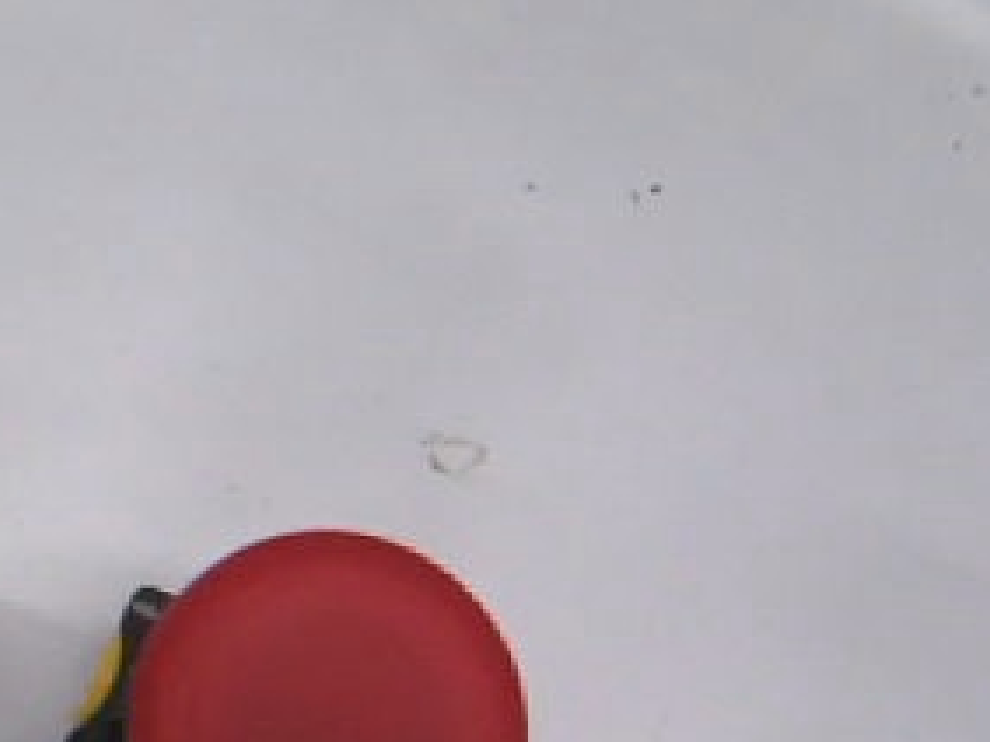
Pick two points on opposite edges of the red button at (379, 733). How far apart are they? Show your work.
Real size ≈ 3.8 cm
Edge pixels: (131, 733), (526, 733)
Size in the image = 526 − 131 = 395 px
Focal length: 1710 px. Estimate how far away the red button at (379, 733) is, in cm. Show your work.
Depth = focal length × real size / size in the image = 1710 × 3.8 / 395 = 16.5 cm
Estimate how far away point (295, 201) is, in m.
0.246
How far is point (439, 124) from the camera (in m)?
0.254
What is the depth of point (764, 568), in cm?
25.8
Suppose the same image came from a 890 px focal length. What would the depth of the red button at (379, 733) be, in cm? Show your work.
Depth = focal length × real size / size in the image = 890 × 3.8 / 395 = 8.6 cm
